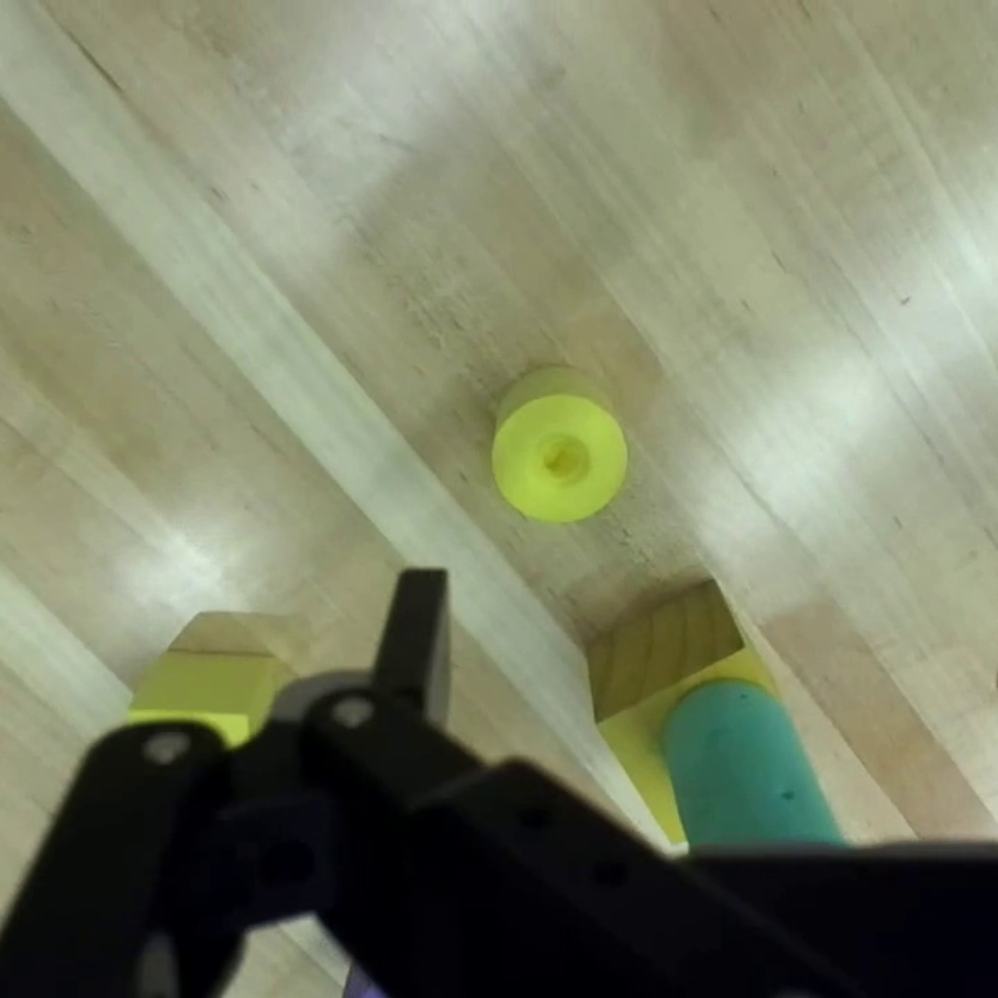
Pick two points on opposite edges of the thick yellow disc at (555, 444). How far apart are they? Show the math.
Physical span ~ 3.6 cm
Endpoints: (494, 444), (625, 444)
Span in pixels = 625 - 494 = 131 px
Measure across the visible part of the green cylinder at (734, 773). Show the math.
Physical span ~ 3.5 cm
Endpoints: (674, 788), (804, 756)
Span in pixels = sqrt((804 - 674)**2 + (788 - 756)**2) = 134 px
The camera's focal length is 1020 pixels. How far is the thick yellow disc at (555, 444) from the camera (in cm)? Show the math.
Depth = focal length * physical span / span in pixels = 1020 * 3.6 / 131 = 28.0 cm
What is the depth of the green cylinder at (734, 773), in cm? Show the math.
Depth = focal length * physical span / span in pixels = 1020 * 3.5 / 134 = 26.6 cm
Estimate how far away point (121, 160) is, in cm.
29.2
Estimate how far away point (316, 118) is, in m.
0.289
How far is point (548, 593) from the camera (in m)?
0.338
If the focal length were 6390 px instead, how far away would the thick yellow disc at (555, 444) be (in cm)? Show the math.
Depth = focal length * physical span / span in pixels = 6390 * 3.6 / 131 = 175.6 cm
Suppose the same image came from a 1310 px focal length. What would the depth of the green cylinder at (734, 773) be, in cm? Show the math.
Depth = focal length * physical span / span in pixels = 1310 * 3.5 / 134 = 34.2 cm
